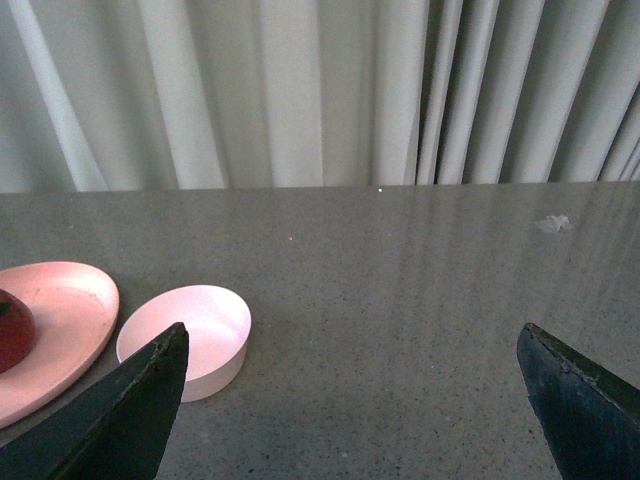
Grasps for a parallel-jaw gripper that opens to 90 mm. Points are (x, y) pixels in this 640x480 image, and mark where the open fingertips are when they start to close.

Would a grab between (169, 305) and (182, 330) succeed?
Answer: Yes

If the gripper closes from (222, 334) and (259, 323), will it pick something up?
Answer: Yes

